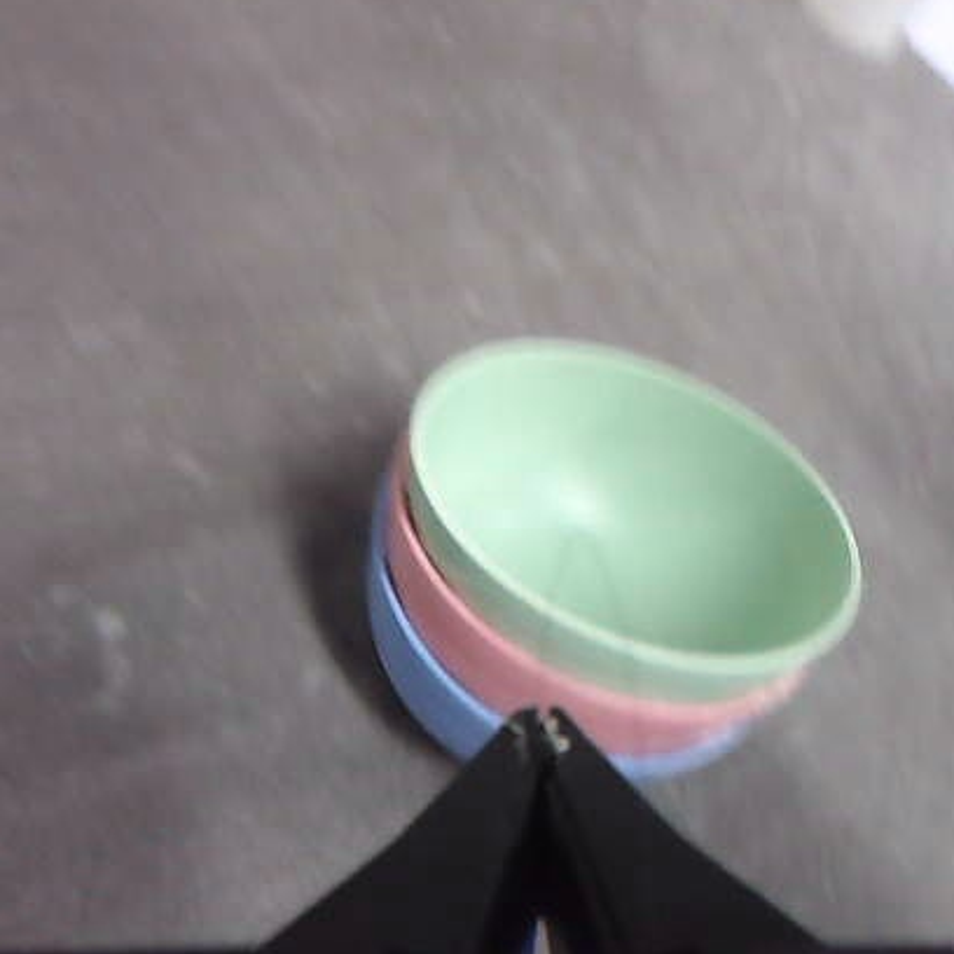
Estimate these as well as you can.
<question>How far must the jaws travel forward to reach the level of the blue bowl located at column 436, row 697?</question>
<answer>roughly 17 centimetres</answer>
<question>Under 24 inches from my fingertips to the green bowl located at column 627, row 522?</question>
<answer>yes</answer>
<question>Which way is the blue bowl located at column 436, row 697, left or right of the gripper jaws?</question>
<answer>left</answer>
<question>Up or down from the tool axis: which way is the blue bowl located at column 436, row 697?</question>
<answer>down</answer>
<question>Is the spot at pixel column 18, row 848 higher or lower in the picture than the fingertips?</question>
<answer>lower</answer>
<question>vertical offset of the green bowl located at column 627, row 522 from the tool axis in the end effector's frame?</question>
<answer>7 centimetres down</answer>
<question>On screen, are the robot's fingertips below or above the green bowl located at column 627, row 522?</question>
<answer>below</answer>
